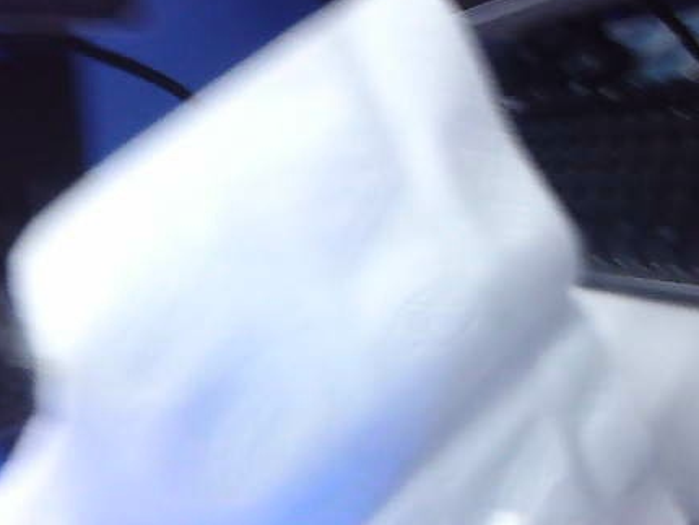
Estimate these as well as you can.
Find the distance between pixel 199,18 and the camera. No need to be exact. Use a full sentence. The distance from the camera to pixel 199,18 is 671 millimeters.
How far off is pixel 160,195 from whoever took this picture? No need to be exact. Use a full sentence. Pixel 160,195 lies at roughly 135 millimeters from the camera.
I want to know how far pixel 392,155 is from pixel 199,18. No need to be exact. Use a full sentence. The 3D distance between pixel 392,155 and pixel 199,18 comes to 577 millimeters.
